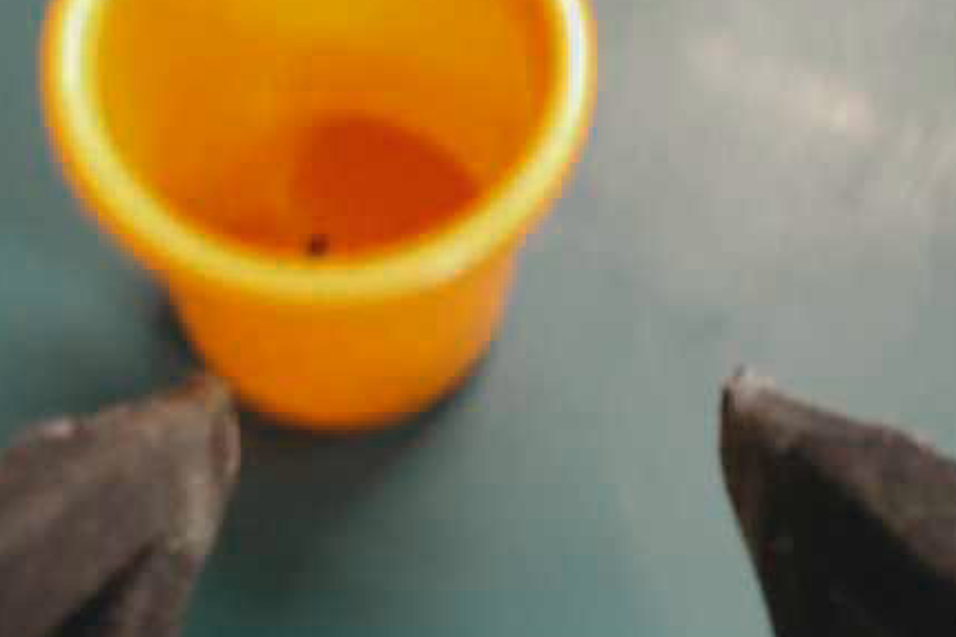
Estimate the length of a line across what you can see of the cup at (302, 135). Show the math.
Actual size ~ 6.2 cm
Opposite edges: (54, 135), (587, 135)
Apparent size = 587 - 54 = 533 px
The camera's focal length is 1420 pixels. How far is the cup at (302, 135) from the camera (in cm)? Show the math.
Depth = focal length * actual size / apparent size = 1420 * 6.2 / 533 = 16.5 cm
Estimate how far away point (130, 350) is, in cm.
21.9
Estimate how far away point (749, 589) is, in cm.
21.0
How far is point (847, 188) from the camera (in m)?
0.23
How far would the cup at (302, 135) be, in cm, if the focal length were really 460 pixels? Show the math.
Depth = focal length * actual size / apparent size = 460 * 6.2 / 533 = 5.4 cm
